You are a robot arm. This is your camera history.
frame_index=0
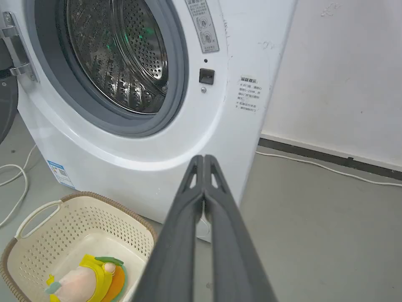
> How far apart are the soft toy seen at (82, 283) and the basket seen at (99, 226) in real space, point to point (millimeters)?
238
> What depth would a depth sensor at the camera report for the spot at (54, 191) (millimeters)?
717
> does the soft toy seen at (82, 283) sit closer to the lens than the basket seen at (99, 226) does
yep
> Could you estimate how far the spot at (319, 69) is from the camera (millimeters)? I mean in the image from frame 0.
700
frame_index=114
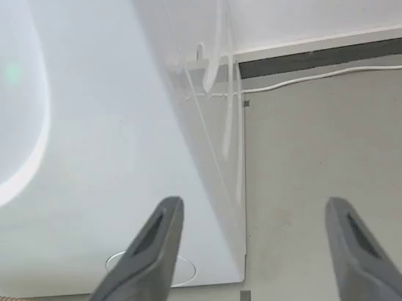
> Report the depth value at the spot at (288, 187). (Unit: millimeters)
620
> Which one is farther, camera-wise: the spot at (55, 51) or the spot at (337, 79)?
spot at (337, 79)
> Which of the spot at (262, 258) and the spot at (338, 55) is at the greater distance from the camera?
spot at (338, 55)
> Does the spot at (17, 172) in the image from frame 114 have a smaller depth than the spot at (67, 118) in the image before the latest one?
yep
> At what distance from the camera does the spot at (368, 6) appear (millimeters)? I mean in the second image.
730
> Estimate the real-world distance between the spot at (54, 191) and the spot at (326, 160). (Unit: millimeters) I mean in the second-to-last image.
1075
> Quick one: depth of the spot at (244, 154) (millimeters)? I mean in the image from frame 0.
345
